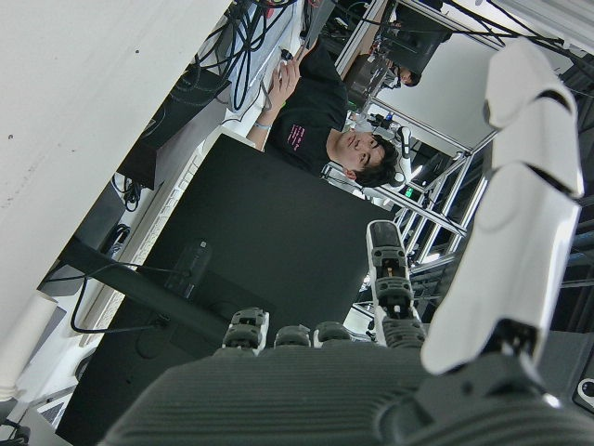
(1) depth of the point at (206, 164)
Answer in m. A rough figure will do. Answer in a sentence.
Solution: The z-distance from the camera to the point at (206, 164) is 0.70 meters.
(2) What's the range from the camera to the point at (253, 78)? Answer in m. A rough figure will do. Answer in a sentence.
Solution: The distance from the camera to the point at (253, 78) is 0.97 meters.
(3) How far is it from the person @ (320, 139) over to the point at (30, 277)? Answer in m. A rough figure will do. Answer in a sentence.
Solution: The distance separating the person @ (320, 139) and the point at (30, 277) is roughly 1.28 meters.
